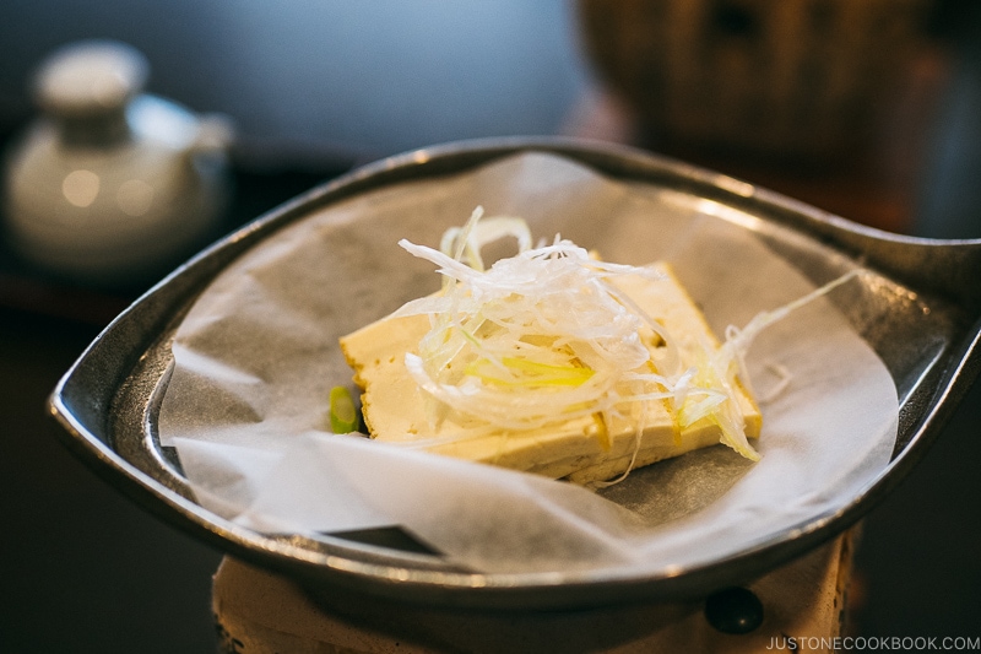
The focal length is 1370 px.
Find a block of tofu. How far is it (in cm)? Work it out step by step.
Location: (554, 441)
Edges: (363, 400), (757, 407)
Apparent size = √((757 - 363)² + (407 - 400)²) = 394 px
True size ≈ 7.9 cm
Depth = focal length × true size / apparent size = 1370 × 7.9 / 394 = 27.5 cm
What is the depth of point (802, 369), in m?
0.297
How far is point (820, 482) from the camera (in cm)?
25.7
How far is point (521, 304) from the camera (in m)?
0.278
